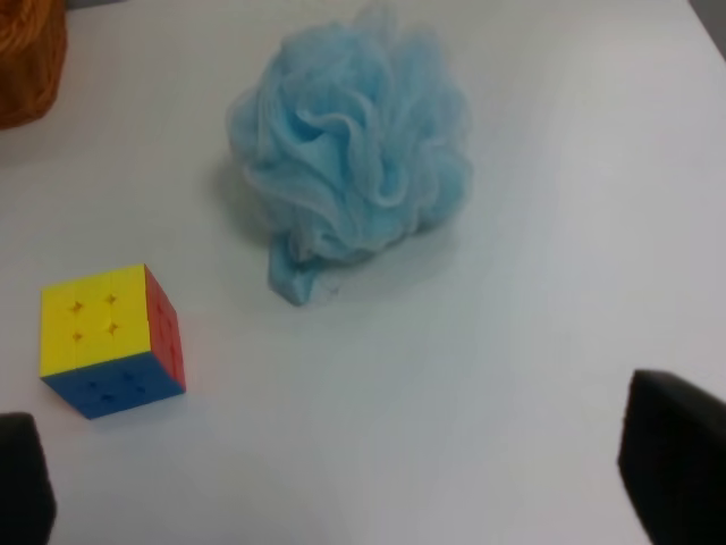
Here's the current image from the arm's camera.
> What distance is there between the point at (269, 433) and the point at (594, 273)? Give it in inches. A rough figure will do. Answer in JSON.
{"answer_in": 7}
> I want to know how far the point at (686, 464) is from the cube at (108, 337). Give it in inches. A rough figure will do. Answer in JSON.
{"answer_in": 9}
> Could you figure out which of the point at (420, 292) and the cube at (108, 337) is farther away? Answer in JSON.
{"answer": "point at (420, 292)"}
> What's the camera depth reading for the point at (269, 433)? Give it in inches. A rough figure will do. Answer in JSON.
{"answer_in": 12}
